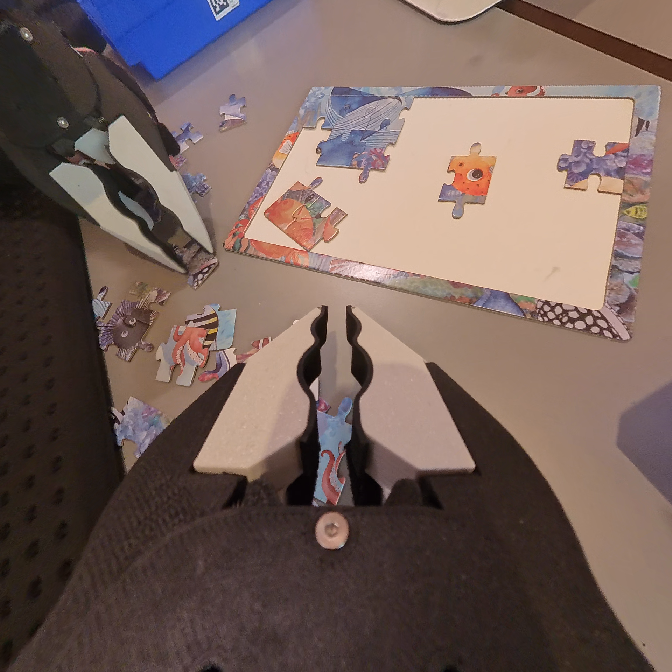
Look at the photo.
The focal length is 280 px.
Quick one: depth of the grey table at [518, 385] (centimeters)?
That's 17 cm.

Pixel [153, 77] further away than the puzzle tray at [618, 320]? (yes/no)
Yes.

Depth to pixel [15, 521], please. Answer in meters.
That's 0.19 m.

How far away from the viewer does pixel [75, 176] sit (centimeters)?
It's 20 cm away.

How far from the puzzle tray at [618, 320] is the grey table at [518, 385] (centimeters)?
approx 7 cm

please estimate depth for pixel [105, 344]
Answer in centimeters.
About 25 cm from the camera.

